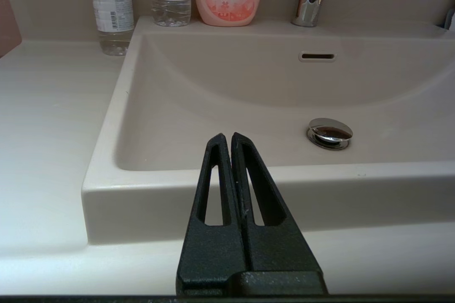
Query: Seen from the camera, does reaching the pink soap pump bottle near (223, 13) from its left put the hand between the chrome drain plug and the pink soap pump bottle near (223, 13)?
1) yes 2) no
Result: 2) no
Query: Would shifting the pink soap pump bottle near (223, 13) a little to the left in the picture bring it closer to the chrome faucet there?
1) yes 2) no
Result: 2) no
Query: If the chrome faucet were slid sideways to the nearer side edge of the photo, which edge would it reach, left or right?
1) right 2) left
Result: 1) right
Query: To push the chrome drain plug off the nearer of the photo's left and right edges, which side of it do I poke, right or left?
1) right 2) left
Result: 2) left
